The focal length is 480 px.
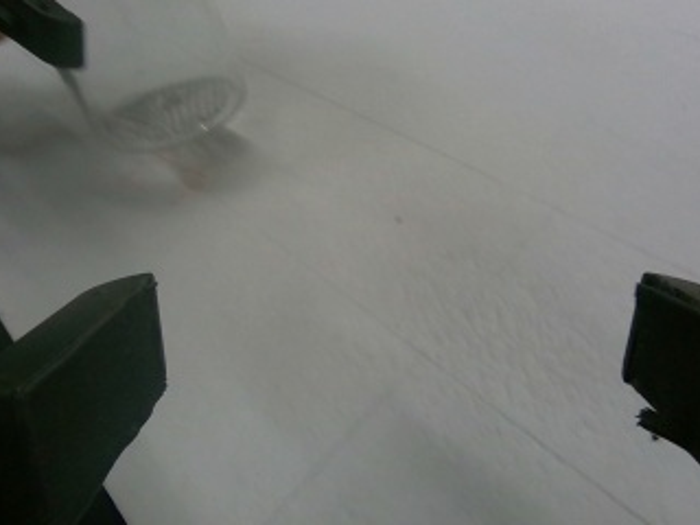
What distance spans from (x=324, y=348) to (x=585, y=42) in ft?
0.818

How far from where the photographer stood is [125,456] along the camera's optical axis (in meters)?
0.169

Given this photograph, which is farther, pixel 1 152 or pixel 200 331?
pixel 1 152

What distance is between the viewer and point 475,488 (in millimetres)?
150

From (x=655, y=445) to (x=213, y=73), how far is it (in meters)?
0.314

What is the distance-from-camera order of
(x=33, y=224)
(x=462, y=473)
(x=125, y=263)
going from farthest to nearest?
(x=33, y=224)
(x=125, y=263)
(x=462, y=473)

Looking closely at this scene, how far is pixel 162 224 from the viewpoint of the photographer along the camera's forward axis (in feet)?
0.779

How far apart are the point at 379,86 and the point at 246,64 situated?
9.8 centimetres

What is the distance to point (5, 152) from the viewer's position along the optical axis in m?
0.292

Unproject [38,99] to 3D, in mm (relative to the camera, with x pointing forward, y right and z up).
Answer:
(325, -215, 113)

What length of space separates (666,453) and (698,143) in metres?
0.156

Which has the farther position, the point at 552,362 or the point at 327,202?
the point at 327,202

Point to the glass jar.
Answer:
(171, 99)

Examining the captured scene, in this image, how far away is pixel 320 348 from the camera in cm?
18.6

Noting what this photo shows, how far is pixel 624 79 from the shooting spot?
262mm

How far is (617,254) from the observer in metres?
0.195

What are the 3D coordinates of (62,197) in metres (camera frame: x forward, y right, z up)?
(0.259, -0.158, 0.035)

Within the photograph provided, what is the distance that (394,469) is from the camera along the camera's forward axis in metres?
0.156
